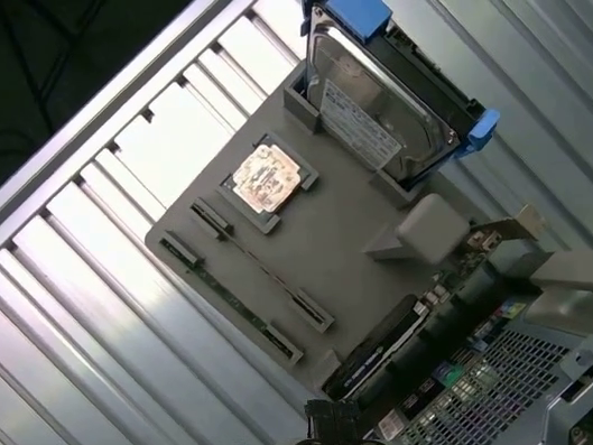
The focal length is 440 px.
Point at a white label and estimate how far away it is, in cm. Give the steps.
Position in the image: (341, 112)
Edge pixels: (323, 98), (389, 160)
Apparent size = √((389 - 323)² + (160 - 98)²) = 91 px
Real size ≈ 6.1 cm
Depth = focal length × real size / apparent size = 440 × 6.1 / 91 = 29.5 cm
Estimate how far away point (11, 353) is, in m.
0.37
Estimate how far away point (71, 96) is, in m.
1.10
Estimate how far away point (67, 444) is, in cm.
37.2
